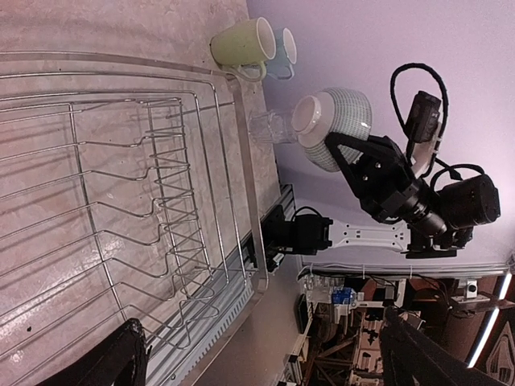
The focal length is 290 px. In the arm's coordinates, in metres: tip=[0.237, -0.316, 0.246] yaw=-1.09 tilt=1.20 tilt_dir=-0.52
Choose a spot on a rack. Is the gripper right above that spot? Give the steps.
Rack: pixel (125, 192)
Where the gripper would land: (26, 262)
Error right in the image ≈ 0.128 m
Error up in the image ≈ 0.072 m
Image right, in the arm's axes = (cos(yaw), sin(yaw)) = (cos(-1.09), sin(-1.09)) = (0.462, -0.887)
Image up, in the arm's axes = (-sin(yaw), cos(yaw)) = (0.887, 0.462)
Move = error right * image right + error up * image up = 0.128 * (0.462, -0.887) + 0.072 * (0.887, 0.462) = (0.123, -0.080) m
Target = tip + move = (0.237, -0.316) + (0.123, -0.080) = (0.360, -0.396) m
Length of the move = sqrt(0.123^2 + (-0.080)^2) = 0.147 m
Lined up (within 0.02 m)? 0.147 >= 0.02, so no
